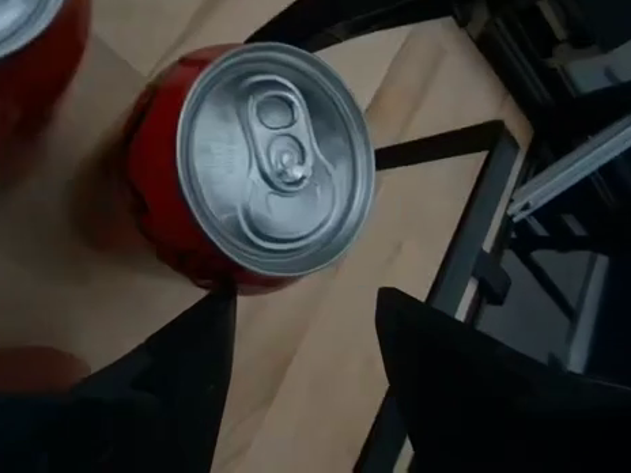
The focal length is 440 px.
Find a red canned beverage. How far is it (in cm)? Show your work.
Pixel: (235, 162)
Edge pixels: (194, 282), (281, 45)
Span in the image = sqrt((281 - 194)^2 + (282 - 45)^2) = 252 px
Real span: about 6.4 cm
Distance from the camera = focal length * real span / span in the image = 440 * 6.4 / 252 = 11.2 cm
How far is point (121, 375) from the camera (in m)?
0.06
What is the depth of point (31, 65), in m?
0.09
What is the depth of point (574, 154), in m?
0.44
